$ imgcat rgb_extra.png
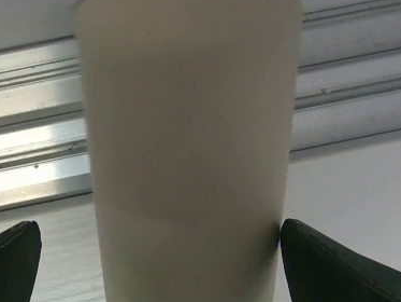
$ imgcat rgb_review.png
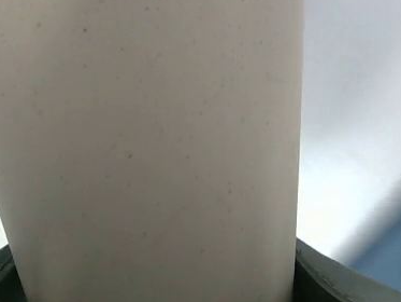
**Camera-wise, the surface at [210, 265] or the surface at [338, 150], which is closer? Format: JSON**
{"result": "surface at [210, 265]"}

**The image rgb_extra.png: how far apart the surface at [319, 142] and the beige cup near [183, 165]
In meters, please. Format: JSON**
{"result_m": 0.116}

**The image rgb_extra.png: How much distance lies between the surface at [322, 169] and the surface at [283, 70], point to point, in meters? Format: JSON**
{"result_m": 0.091}

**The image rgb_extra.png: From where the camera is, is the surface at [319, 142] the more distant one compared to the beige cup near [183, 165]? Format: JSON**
{"result": true}

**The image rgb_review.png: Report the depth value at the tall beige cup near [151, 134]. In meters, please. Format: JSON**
{"result_m": 0.073}

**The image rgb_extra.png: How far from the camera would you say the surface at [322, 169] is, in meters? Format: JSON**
{"result_m": 0.215}

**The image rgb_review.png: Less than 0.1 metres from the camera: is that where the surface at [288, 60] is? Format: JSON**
{"result": true}

